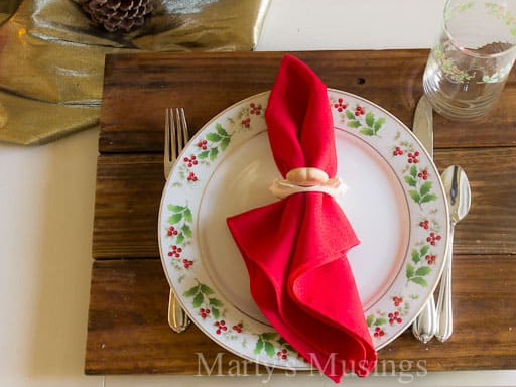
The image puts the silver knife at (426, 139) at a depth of ninety-one centimetres.
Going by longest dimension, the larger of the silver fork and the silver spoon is the silver fork.
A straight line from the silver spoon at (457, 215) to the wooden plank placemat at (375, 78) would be sixteen centimetres long.
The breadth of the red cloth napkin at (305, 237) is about ten centimetres.
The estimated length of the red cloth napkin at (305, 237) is twenty-seven centimetres.
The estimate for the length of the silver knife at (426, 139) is twenty-four centimetres.
